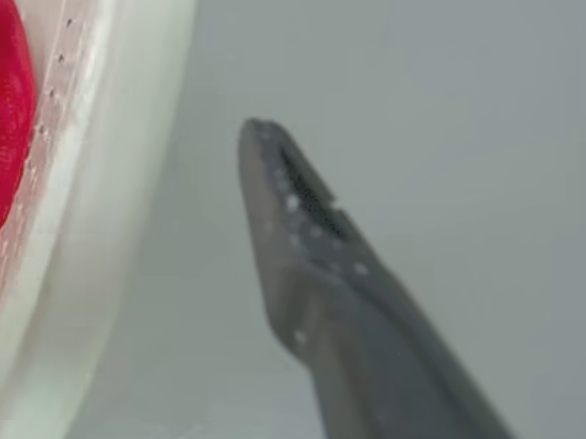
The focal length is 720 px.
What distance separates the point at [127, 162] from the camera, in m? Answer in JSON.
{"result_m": 0.10}
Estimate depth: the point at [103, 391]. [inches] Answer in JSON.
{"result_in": 11}
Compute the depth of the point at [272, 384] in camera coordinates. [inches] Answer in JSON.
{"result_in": 11}
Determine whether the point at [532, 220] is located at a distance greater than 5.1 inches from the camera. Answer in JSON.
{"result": true}
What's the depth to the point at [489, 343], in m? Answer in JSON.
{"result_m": 0.30}
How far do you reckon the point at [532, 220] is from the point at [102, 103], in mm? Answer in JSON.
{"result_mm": 229}
